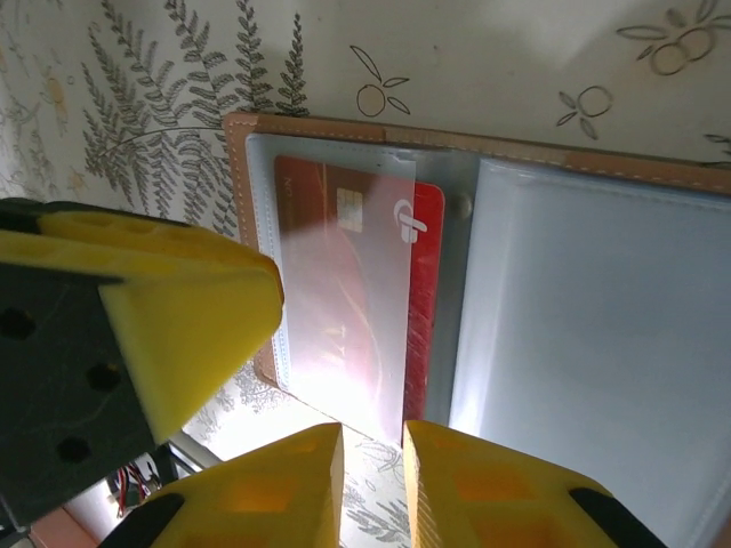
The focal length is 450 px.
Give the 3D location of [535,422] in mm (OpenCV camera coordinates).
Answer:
(40, 36, 107)

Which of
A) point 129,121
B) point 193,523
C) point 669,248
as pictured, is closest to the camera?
point 193,523

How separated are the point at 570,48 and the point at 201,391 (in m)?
0.102

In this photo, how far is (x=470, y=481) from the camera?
71 millimetres

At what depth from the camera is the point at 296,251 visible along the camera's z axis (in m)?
0.135

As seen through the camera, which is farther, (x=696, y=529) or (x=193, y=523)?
(x=696, y=529)

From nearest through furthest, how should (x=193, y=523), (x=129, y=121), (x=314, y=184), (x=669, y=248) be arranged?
(x=193, y=523), (x=669, y=248), (x=314, y=184), (x=129, y=121)

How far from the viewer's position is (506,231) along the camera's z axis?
0.305 ft

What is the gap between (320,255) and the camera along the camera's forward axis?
129 mm

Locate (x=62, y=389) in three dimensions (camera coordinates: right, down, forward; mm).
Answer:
(-59, 22, 85)

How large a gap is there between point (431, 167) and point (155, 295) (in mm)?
64

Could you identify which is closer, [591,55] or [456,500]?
[456,500]

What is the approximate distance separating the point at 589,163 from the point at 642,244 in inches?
0.74

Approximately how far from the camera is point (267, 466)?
72 millimetres

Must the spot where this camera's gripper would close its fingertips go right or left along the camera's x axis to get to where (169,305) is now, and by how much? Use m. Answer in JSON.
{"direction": "left", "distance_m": 0.041}

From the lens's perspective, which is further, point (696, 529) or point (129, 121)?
point (129, 121)

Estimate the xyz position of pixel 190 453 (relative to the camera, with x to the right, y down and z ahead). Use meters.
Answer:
(-0.117, 0.118, 0.289)

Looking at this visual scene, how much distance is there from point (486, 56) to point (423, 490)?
3.31 inches

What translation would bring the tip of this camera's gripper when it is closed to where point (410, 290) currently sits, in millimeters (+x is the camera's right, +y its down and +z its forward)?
(9, -31, 20)

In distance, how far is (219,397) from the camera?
0.230 meters

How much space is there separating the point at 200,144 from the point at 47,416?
105mm

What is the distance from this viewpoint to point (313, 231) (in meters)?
0.127

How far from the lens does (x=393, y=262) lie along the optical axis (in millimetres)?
113

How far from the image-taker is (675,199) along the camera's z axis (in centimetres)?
7.5

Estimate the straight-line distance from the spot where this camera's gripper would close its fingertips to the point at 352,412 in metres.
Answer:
0.057

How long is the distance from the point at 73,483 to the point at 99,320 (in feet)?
0.121

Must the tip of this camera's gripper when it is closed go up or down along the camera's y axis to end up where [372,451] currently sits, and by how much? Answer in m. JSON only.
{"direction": "down", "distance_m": 0.032}
